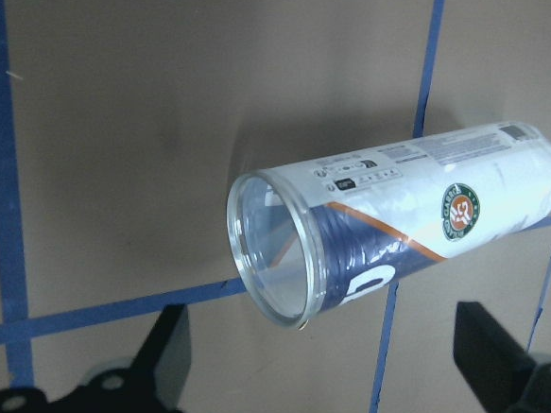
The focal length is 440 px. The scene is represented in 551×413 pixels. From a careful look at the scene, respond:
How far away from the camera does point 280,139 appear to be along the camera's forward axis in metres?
0.241

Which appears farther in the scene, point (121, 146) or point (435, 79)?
point (435, 79)

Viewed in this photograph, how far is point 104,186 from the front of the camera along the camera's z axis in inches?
7.90

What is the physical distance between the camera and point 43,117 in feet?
0.593

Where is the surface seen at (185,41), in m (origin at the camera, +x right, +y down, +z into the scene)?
(-0.041, -0.075, 0.201)

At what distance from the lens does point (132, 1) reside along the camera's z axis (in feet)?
0.608

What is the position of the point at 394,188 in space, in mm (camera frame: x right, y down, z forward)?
(56, -8, 206)

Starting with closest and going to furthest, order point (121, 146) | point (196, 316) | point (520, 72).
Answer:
1. point (121, 146)
2. point (196, 316)
3. point (520, 72)

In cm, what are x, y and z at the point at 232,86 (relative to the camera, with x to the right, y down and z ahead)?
(-2.1, -5.9, 21.9)

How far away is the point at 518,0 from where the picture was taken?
12.31 inches

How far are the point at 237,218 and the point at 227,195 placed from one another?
0.015 meters

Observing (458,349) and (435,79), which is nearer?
(458,349)

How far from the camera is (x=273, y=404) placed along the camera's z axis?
0.297m

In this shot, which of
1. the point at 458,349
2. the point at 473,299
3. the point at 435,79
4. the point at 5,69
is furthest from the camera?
the point at 473,299

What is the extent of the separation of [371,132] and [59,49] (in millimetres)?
176

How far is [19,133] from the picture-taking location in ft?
0.584

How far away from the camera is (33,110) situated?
0.178m

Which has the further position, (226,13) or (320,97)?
(320,97)

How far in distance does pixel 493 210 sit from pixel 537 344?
355mm

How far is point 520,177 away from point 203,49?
0.186 meters

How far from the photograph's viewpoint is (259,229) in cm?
22.8

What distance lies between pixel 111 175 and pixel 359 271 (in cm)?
11.8

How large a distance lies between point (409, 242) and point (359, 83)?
0.104 m
